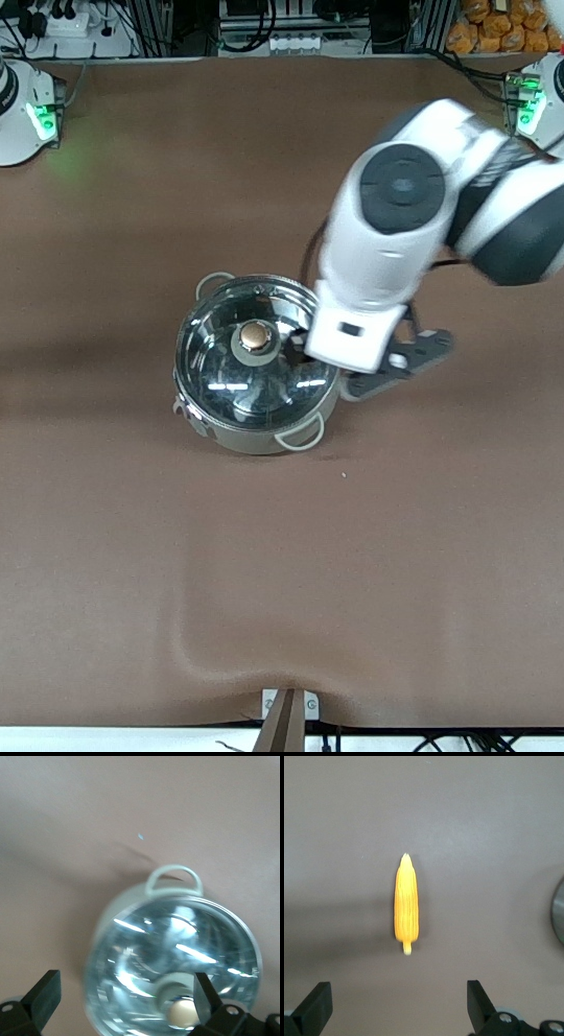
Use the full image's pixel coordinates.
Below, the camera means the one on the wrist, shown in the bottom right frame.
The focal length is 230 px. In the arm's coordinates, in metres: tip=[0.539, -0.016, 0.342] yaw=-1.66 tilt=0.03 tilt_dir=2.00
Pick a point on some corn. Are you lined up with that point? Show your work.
Corn: pixel (406, 905)
Going straight down, the gripper lands at: (412, 910)
Error right in the picture ≈ -0.011 m
Error up in the picture ≈ 0.009 m
Picture right, in the arm's axes = (cos(yaw), sin(yaw)) = (cos(-1.66), sin(-1.66)) = (-0.089, -0.996)
Picture up, in the arm's axes = (-sin(yaw), cos(yaw)) = (0.996, -0.089)
Move = error right × picture right + error up × picture up = -0.011 × (-0.089, -0.996) + 0.009 × (0.996, -0.089) = (0.010, 0.010) m
New position = tip + move = (0.539, -0.016) + (0.010, 0.010) = (0.549, -0.006) m
Length of the move = √(0.010² + 0.010²) = 0.014 m
Lined up (within 0.02 m)? 0.014 < 0.02, so yes
